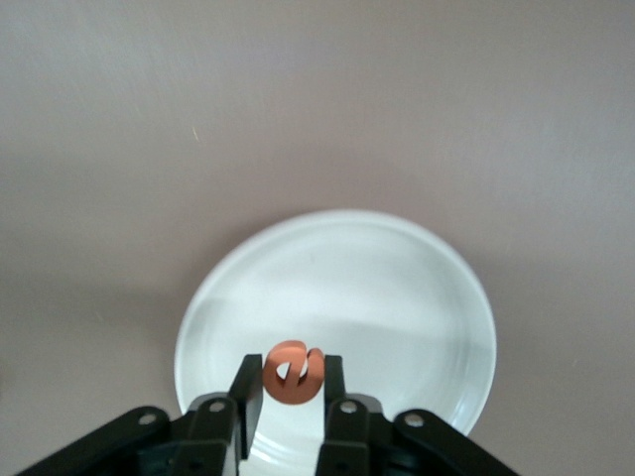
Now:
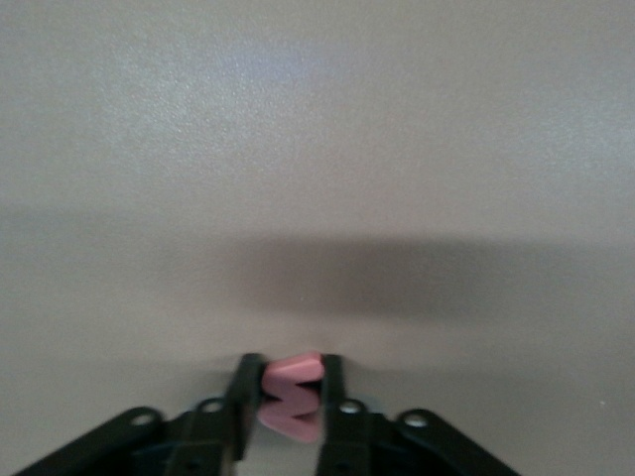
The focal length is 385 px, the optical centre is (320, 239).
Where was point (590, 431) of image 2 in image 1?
[92, 337]
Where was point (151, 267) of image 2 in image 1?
out of view
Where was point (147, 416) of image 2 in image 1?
on the gripper
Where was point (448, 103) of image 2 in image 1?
out of view
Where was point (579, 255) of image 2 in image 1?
[77, 217]
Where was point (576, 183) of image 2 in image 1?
[72, 168]
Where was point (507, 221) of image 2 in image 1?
[23, 187]
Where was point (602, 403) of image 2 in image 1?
[99, 318]
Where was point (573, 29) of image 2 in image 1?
[64, 63]
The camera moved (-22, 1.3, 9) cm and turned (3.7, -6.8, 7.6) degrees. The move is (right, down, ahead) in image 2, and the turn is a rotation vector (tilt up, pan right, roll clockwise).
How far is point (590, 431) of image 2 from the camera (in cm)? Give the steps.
In image 1: (92, 337)
Lens distortion: small
Corrected for the turn = (92, 337) rotated by (-3.7, 6.8, -7.6) degrees = (162, 383)
Parallax in x = 162 - 590 = -428 px
Pixels from centre = 162 - 320 = -158 px
Depth = (focal length * move right - pixels from centre * move ahead) / parallax = (385 * (-22) - (-158) * 9) / (-428) = (-8470 - (-1422)) / (-428) = -7048 / (-428) = 16.5 cm
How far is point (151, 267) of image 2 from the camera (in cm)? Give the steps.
In image 1: out of view, so can't triangulate
Depth by eye ~ 15.3 cm
